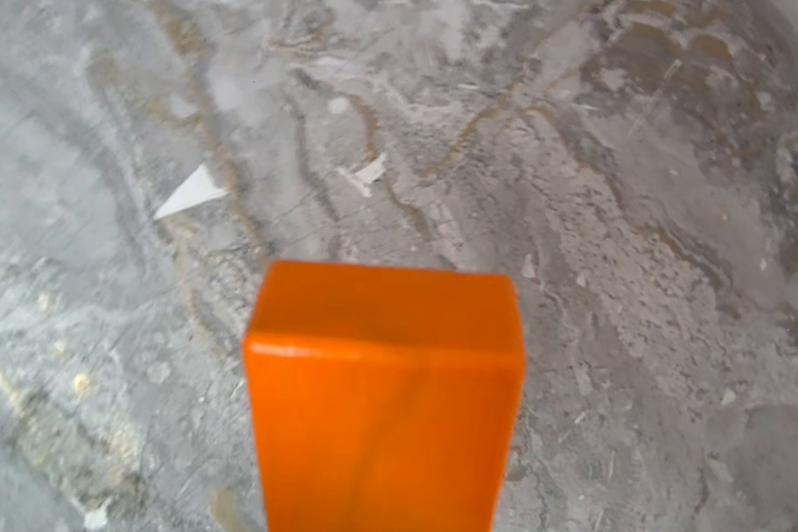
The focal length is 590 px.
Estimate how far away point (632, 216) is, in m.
0.193
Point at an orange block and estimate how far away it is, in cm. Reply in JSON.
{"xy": [384, 355], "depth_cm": 6.1}
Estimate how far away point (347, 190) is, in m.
0.171
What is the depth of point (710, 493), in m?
0.222
